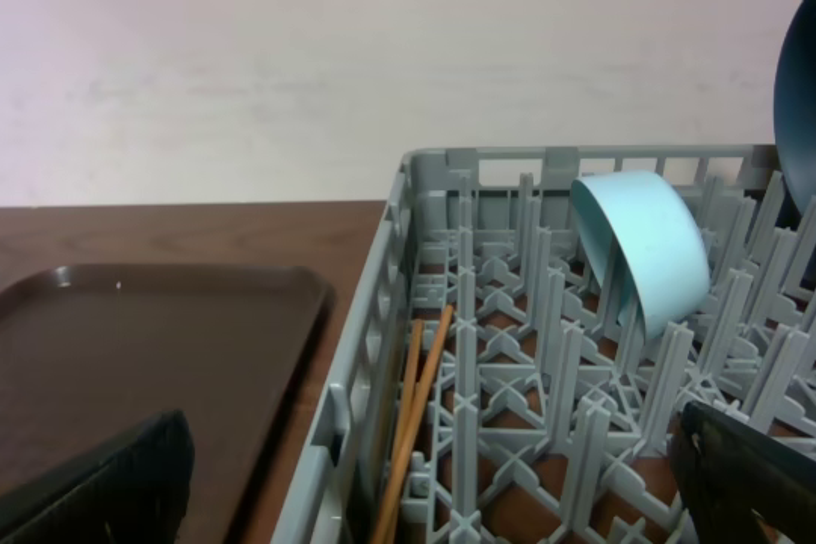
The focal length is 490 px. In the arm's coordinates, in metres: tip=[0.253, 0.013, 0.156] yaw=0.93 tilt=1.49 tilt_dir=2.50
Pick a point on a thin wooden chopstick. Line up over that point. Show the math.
Thin wooden chopstick: pixel (399, 467)
Where the gripper would land: below the image
Error right in the image: about -0.020 m
Error up in the image: about 0.106 m
Image right, in the arm's axes = (cos(yaw), sin(yaw)) = (cos(0.93), sin(0.93)) = (0.598, 0.802)
Image up, in the arm's axes = (-sin(yaw), cos(yaw)) = (-0.802, 0.598)
Move = error right * image right + error up * image up = -0.020 * (0.598, 0.802) + 0.106 * (-0.802, 0.598) = (-0.097, 0.047) m
Goal = tip + move = (0.253, 0.013) + (-0.097, 0.047) = (0.156, 0.060) m
Distance to move = sqrt((-0.097)^2 + 0.047^2) = 0.108 m
Lined up before moving (within 0.02 m)? 0.108 >= 0.02, so no
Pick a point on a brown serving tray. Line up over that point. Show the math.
Brown serving tray: pixel (103, 345)
Where the gripper would land: below the image
Error right in the image: about -0.264 m
Error up in the image: about 0.242 m
Image right, in the arm's axes = (cos(yaw), sin(yaw)) = (cos(0.93), sin(0.93)) = (0.598, 0.802)
Image up, in the arm's axes = (-sin(yaw), cos(yaw)) = (-0.802, 0.598)
Move = error right * image right + error up * image up = -0.264 * (0.598, 0.802) + 0.242 * (-0.802, 0.598) = (-0.352, -0.067) m
Goal = tip + move = (0.253, 0.013) + (-0.352, -0.067) = (-0.099, -0.054) m
Distance to move = sqrt((-0.352)^2 + (-0.067)^2) = 0.358 m
Lined up before moving (within 0.02 m)? 0.358 >= 0.02, so no
